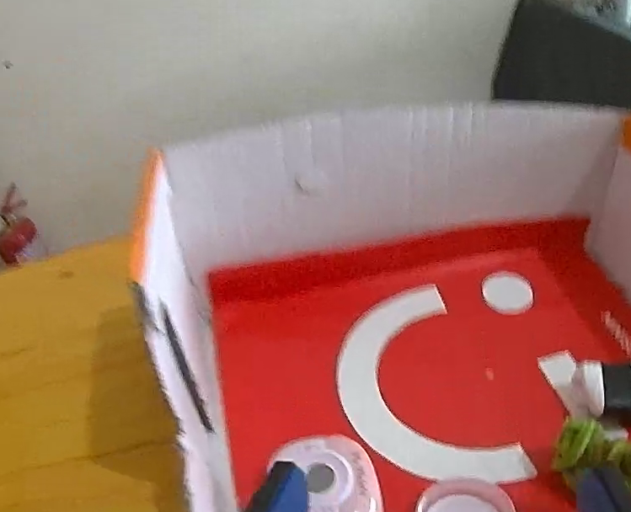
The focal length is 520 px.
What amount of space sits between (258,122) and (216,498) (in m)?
1.22

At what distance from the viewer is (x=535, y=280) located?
1.052ft

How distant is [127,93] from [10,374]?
1.06 meters

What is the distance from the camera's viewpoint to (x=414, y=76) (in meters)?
1.33

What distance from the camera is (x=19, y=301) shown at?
1.185 feet

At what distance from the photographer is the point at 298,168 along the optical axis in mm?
282

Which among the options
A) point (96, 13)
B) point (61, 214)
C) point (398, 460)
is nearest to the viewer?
point (398, 460)

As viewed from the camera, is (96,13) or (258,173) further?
(96,13)

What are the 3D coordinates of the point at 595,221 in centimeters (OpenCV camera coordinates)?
(19.6, -2.9, 33.0)

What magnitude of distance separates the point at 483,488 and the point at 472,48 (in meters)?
1.34

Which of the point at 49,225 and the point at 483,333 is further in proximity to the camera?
the point at 49,225

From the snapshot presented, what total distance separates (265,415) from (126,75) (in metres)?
1.16

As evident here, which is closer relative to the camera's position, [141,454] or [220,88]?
[141,454]

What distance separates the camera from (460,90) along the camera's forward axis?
1379 millimetres

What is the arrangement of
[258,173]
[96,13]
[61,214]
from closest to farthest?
1. [258,173]
2. [96,13]
3. [61,214]

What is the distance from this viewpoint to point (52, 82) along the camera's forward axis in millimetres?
1141

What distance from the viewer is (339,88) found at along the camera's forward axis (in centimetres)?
131.4

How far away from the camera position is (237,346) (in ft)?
0.97

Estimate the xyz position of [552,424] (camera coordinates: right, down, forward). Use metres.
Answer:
(0.119, 0.085, 0.233)

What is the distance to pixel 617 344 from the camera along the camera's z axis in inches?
10.62

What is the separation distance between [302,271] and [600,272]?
0.20 m

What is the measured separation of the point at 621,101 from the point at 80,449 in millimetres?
1086

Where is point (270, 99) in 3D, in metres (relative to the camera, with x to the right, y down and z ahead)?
(-0.131, -0.403, 1.302)
